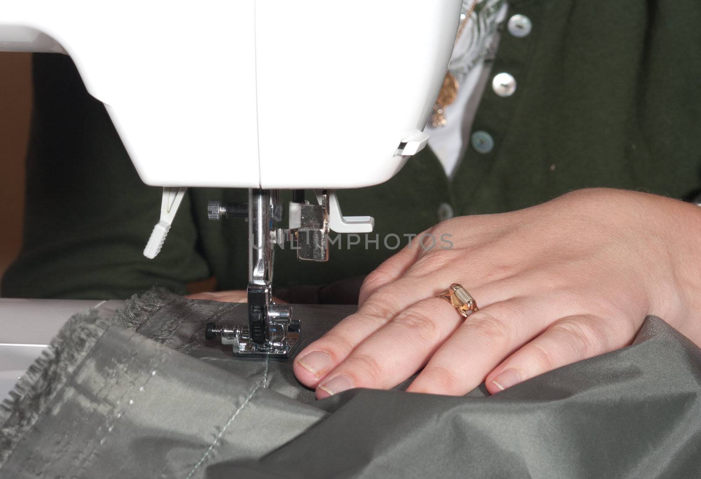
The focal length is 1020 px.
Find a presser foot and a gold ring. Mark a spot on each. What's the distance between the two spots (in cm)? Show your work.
Presser foot: pixel (249, 348), depth ≈ 36.7 cm
Gold ring: pixel (460, 299), depth ≈ 36.9 cm
Difference across the image ≈ 7.8 cm
Depth difference = 36.9 - 36.7 = 0.2 cm
Straight-line distance = √(difference across the image² + depth difference²) = √(7.8² + 0.2²) = 7.8 cm
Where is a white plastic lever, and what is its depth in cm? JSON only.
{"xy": [164, 219], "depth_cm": 36.7}
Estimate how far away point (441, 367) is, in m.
0.335
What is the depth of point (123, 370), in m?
0.303
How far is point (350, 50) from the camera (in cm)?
33.0
